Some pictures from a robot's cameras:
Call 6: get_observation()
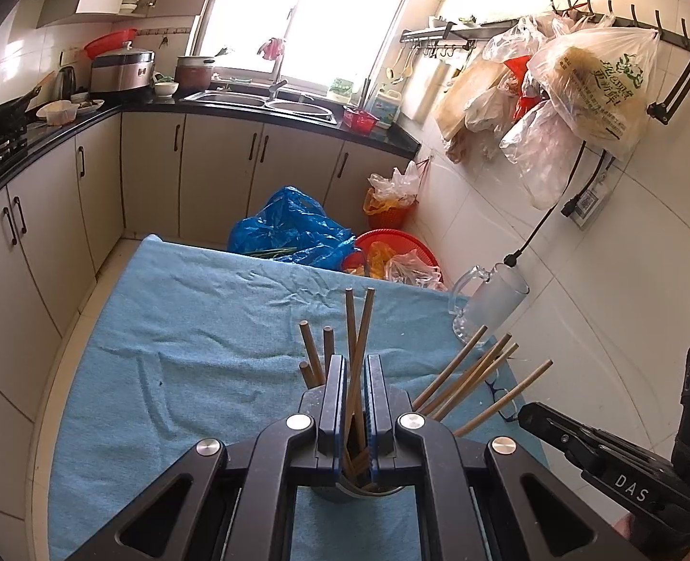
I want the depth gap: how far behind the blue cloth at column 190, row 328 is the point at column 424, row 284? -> 21 inches.
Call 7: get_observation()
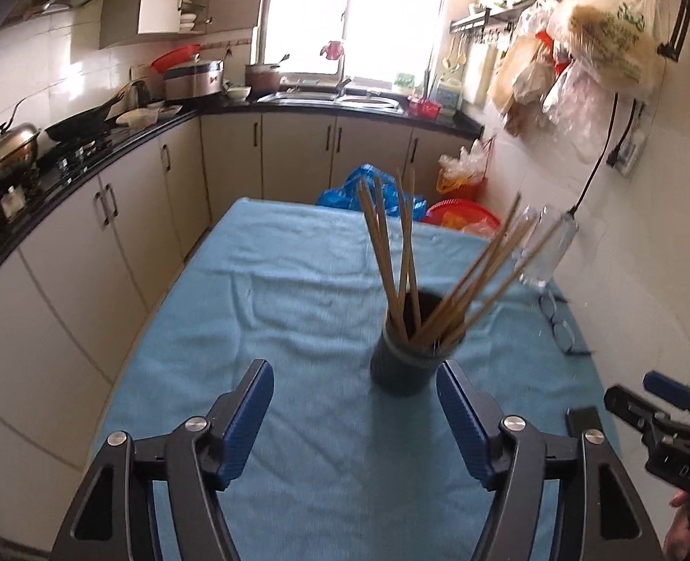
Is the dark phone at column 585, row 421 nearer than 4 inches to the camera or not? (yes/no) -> No.
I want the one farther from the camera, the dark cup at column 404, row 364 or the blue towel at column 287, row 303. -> The blue towel.
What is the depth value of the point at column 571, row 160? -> 23 inches.
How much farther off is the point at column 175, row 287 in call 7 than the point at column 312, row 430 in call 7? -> 5 inches.
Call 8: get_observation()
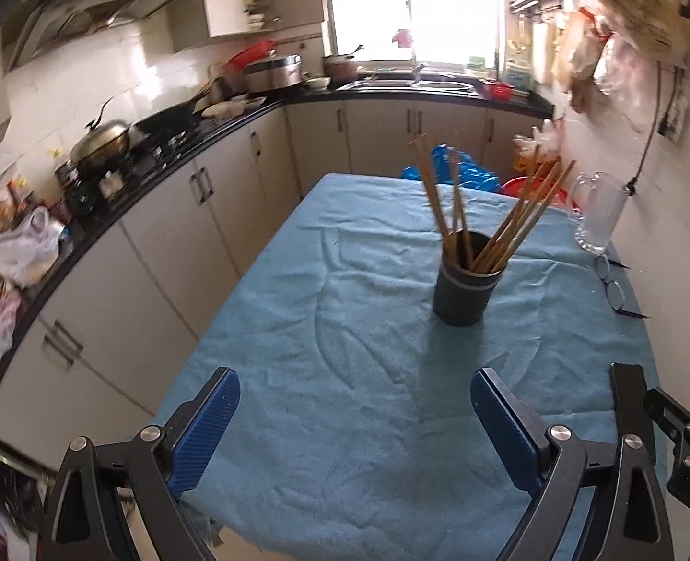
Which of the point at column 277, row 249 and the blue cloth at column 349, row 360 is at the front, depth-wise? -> The blue cloth at column 349, row 360.
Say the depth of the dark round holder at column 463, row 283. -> 12 inches.
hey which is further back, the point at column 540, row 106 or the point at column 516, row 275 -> The point at column 540, row 106.
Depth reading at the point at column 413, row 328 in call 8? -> 15 inches.
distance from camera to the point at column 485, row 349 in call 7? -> 15 inches.
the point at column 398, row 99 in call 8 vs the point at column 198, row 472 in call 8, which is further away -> The point at column 398, row 99 in call 8.
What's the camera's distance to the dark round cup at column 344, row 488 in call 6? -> 8 inches.
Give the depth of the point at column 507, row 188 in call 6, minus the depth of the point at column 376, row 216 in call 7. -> 19 inches.
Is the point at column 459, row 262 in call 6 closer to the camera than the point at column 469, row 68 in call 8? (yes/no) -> Yes.
